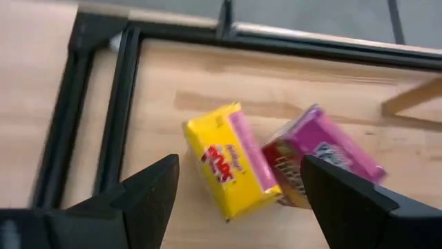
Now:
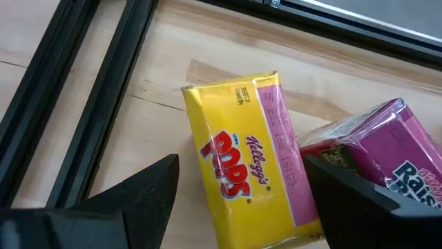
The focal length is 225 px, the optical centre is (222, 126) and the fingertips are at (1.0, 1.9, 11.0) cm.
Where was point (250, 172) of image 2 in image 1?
[232, 165]
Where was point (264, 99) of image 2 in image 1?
[233, 121]
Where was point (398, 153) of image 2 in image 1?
[317, 138]
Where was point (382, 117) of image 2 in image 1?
[305, 119]
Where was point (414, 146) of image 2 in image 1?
[325, 132]
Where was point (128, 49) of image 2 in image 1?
[126, 93]
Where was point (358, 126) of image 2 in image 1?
[292, 126]
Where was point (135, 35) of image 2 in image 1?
[129, 81]
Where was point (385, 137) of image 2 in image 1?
[309, 130]
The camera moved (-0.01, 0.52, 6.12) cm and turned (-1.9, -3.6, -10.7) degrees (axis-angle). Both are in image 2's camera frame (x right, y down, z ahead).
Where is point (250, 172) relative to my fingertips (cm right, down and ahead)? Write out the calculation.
Same point in image 1: (232, 165)
Lens distortion: small
Without the rotation = (232, 165) rotated by (1.9, 3.6, 10.7) degrees = (239, 160)
Disparity in y = 160 - 172 = -12 px
Pixels from centre = 160 - 126 = 34 px
Depth = (focal length * move down - pixels from centre * move ahead) / disparity = (225 * 0.52 - 34 * 6.12) / (-12) = (117 - 208.08) / (-12) = -91.08 / (-12) = 7.6 cm
Right of the camera = (x - centre x) * depth / focal length = (250 - 222) * 7.6 / 225 = 0.9 cm
Down from the camera = (y - centre y) * depth / focal length = (172 - 126) * 7.6 / 225 = 1.6 cm
From the fingertips = (right, down, depth) - fingertips = (0.9, 1.6, 7.6) - (1.0, 1.9, 11.0) = (-0.1, -0.3, -3.4) cm
Between the fingers? maybe
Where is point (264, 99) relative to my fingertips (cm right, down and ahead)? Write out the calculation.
Same point in image 1: (233, 121)
Lens distortion: small
Without the rotation = (233, 121) rotated by (1.9, 3.6, 10.7) degrees = (249, 117)
Disparity in y = 117 - 99 = 18 px
Pixels from centre = 117 - 126 = -9 px
Depth = (focal length * move down - pixels from centre * move ahead) / disparity = (225 * 0.52 - (-9) * 6.12) / 18 = (117 - (-55.08)) / 18 = 172.08 / 18 = 9.6 cm
Right of the camera = (x - centre x) * depth / focal length = (264 - 222) * 9.6 / 225 = 1.8 cm
Down from the camera = (y - centre y) * depth / focal length = (99 - 126) * 9.6 / 225 = -1.2 cm
From the fingertips = (right, down, depth) - fingertips = (1.8, -1.2, 9.6) - (1.0, 1.9, 11.0) = (0.8, -3.1, -1.4) cm
Between the fingers? no
